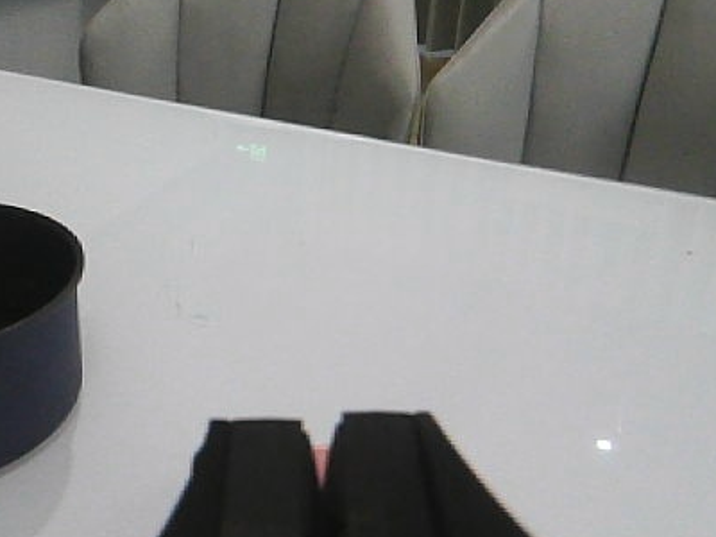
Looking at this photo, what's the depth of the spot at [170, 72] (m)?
The spot at [170, 72] sits about 1.234 meters away.
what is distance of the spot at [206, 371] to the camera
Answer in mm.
About 537 millimeters.
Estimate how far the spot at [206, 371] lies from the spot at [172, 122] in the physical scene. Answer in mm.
461 millimeters or so.
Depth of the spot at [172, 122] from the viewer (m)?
The depth is 0.929 meters.
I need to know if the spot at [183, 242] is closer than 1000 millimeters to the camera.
Yep
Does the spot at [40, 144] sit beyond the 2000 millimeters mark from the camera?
Nope
